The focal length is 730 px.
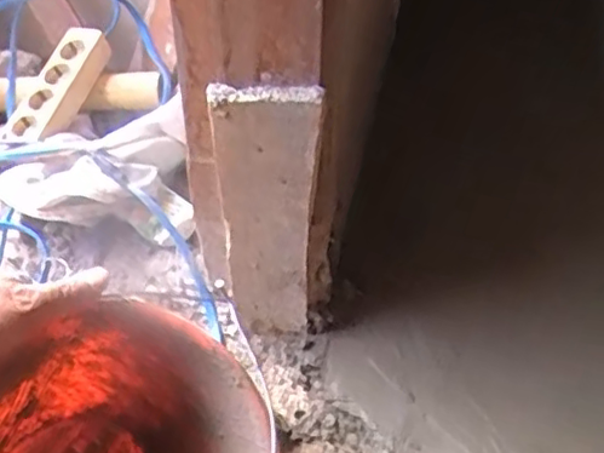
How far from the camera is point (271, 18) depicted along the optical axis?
1.841ft

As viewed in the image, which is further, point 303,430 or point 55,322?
point 303,430

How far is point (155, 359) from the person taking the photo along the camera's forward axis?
552mm

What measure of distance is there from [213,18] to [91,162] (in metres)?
0.300

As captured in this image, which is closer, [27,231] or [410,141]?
[27,231]

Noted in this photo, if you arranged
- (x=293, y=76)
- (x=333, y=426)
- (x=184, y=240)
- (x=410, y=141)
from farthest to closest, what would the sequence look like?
(x=410, y=141) → (x=184, y=240) → (x=333, y=426) → (x=293, y=76)

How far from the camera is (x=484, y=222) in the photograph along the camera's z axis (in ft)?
4.499

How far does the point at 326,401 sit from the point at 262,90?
12.13 inches

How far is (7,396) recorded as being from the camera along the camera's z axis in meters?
0.518

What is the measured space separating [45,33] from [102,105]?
0.470 ft

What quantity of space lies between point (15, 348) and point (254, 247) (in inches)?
10.32

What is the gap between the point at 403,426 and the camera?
681mm

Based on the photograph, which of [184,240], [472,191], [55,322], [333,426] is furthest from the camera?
[472,191]

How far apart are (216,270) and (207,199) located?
0.327 ft

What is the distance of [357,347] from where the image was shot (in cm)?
73.1

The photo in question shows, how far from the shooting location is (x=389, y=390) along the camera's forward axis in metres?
0.699

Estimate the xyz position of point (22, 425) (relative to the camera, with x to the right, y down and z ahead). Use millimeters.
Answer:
(-224, 160, 574)

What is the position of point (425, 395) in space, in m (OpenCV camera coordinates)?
(0.115, 0.158, 0.688)

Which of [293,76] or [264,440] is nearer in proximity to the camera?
[264,440]

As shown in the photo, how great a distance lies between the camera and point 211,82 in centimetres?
58.4

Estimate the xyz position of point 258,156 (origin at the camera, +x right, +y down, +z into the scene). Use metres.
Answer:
(-0.037, -0.059, 0.612)

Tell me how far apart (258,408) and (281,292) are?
0.705 ft

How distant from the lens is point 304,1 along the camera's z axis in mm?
551
